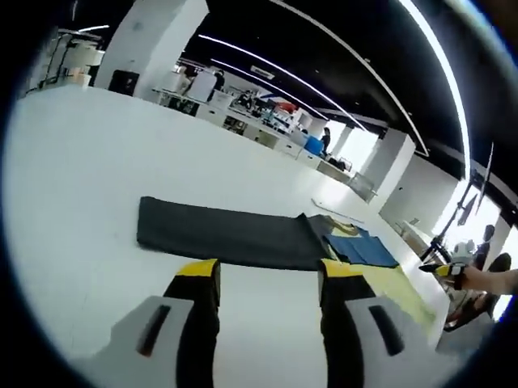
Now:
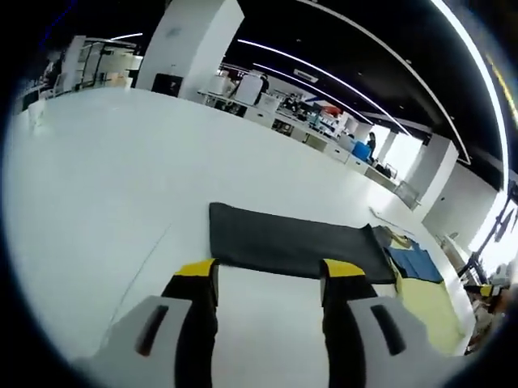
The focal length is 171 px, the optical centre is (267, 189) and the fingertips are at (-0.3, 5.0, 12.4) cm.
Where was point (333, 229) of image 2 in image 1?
[264, 219]
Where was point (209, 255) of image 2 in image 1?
[138, 246]
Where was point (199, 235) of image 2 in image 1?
[128, 228]
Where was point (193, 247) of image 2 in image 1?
[119, 239]
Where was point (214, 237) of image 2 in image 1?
[142, 228]
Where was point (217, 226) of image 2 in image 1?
[145, 218]
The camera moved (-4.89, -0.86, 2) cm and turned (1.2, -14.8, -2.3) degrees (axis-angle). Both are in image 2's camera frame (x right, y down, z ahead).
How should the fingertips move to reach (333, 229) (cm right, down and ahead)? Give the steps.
Match in image 1: (264, 219)
Lens distortion: too large to triangulate
Depth ≈ 29.1 cm
Right of the camera ≈ 12.2 cm
Down from the camera ≈ 7.4 cm
Offset = (right, down, depth) - fingertips = (12.2, 7.4, 29.1) - (-0.3, 5.0, 12.4) = (12.5, 2.4, 16.7) cm
Would closing now pinch that exact spot? no
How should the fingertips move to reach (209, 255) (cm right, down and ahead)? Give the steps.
Match in image 1: (138, 246)
Lens distortion: too large to triangulate
Depth ≈ 15.5 cm
Right of the camera ≈ -5.8 cm
Down from the camera ≈ 6.6 cm
Offset = (right, down, depth) - fingertips = (-5.8, 6.6, 15.5) - (-0.3, 5.0, 12.4) = (-5.5, 1.6, 3.1) cm
Would closing now pinch that exact spot? no
